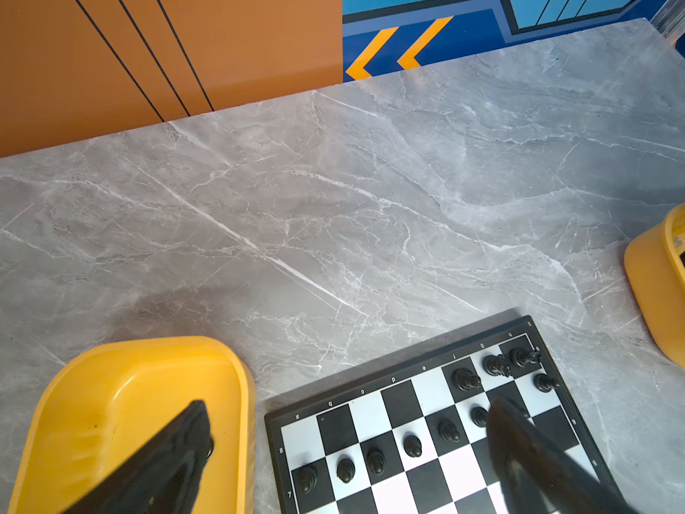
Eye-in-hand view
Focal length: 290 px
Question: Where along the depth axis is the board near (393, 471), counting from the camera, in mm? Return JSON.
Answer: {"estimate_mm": 254}

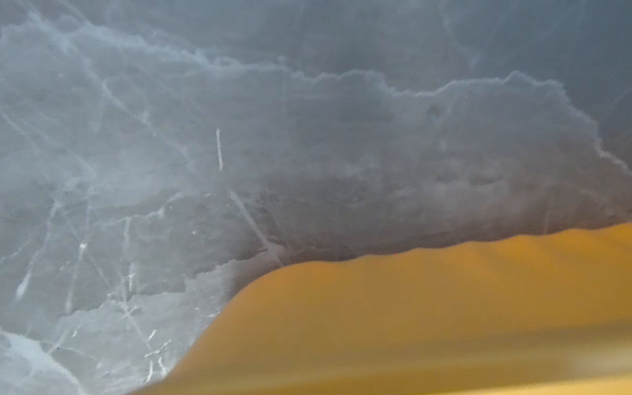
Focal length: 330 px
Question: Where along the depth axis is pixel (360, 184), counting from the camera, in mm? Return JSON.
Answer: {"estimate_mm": 104}

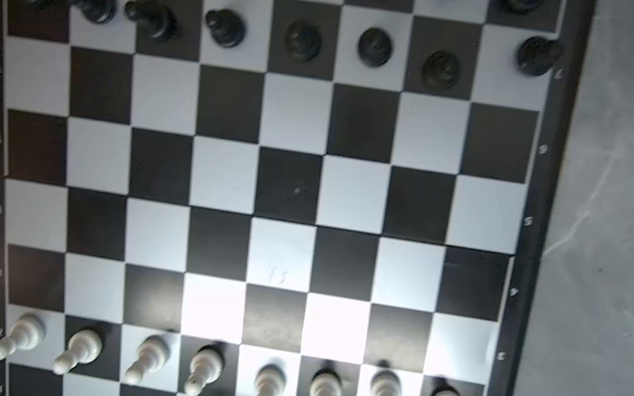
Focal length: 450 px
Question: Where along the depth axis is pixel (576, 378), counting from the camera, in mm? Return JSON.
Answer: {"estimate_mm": 234}

